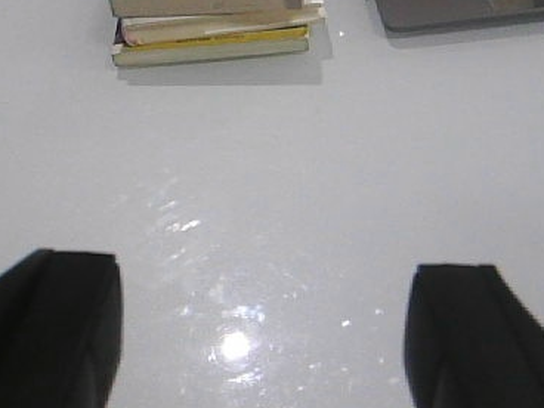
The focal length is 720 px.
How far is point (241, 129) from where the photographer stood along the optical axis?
1.683 ft

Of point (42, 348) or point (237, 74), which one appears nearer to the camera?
point (42, 348)

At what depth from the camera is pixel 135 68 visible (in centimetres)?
56.8

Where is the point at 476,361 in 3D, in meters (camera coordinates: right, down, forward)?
(0.025, 0.019, 0.090)

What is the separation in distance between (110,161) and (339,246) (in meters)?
0.17

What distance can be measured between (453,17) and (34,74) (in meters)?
0.34

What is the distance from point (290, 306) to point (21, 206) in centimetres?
19.6

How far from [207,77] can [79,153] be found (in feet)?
0.38

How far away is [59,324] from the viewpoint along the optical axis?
3.77 inches

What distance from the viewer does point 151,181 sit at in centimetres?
48.7

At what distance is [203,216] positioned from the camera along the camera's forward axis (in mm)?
464

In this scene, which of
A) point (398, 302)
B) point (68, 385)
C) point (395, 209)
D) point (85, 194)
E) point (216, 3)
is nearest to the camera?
point (68, 385)

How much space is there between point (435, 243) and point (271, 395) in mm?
133

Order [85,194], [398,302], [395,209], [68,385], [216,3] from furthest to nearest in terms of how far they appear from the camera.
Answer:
[216,3] > [85,194] > [395,209] > [398,302] > [68,385]

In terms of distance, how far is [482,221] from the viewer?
17.44 inches

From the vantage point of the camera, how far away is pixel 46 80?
0.57 meters

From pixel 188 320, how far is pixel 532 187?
0.747 ft

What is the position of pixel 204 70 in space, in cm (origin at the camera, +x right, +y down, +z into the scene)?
(-5.3, -10.4, 55.9)

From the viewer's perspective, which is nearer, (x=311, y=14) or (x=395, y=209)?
(x=395, y=209)

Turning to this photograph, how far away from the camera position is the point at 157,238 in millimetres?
455

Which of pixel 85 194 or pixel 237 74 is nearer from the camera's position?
pixel 85 194

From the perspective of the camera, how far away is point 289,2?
0.53 meters

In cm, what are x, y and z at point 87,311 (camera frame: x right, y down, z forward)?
(-2.5, 1.4, 9.9)
